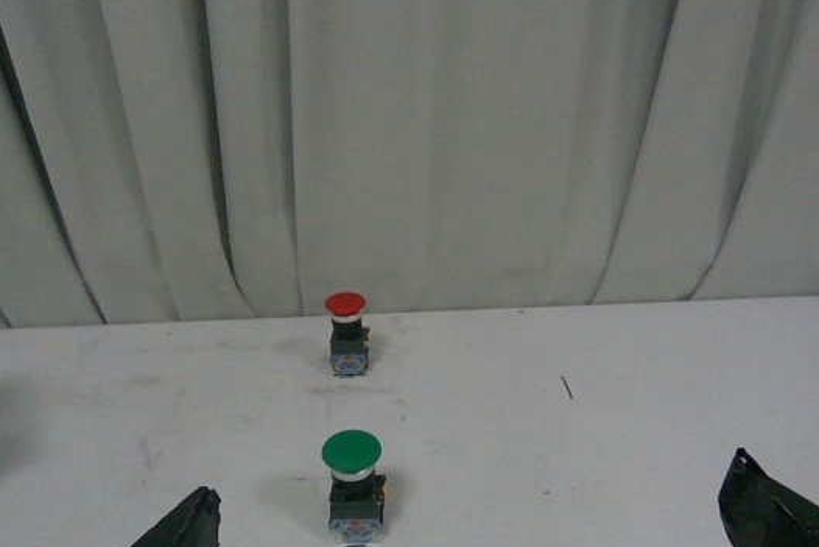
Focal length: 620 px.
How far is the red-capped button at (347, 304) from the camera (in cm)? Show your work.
True span ≈ 3.6 cm
Endpoints: (326, 304), (365, 304)
Apparent span = 365 - 326 = 39 px
Depth = focal length × true span / apparent span = 620 × 3.6 / 39 = 57.2 cm
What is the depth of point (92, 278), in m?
0.663
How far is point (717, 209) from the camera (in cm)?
63.8
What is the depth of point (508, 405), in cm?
55.8
